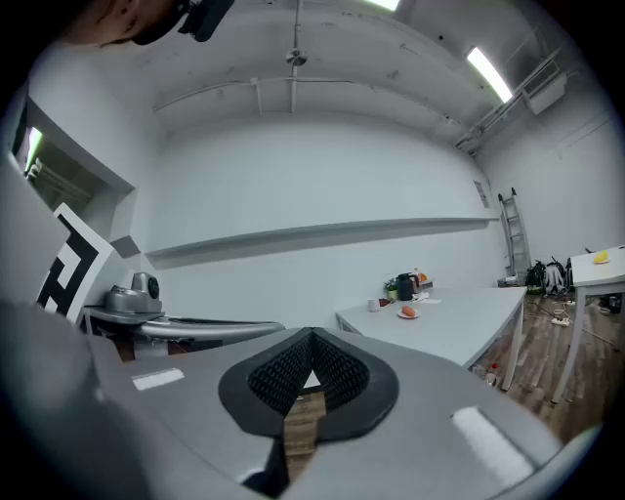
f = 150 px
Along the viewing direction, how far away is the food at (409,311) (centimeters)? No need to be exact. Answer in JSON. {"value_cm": 73}
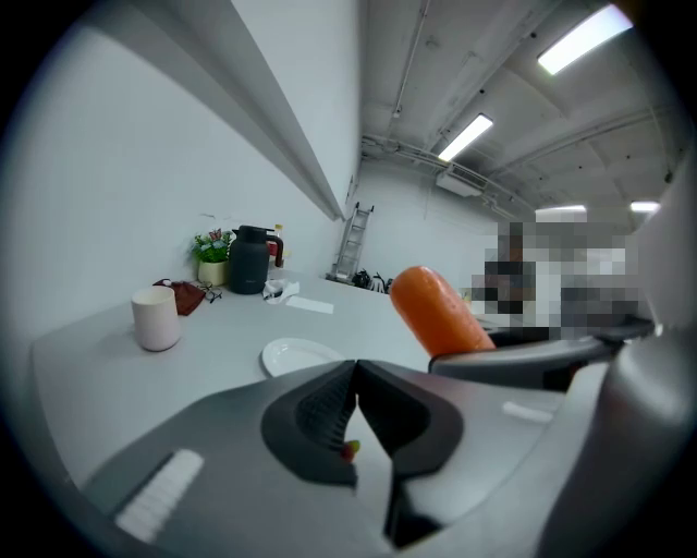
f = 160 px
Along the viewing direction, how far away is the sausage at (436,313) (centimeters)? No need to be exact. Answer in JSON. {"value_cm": 10}
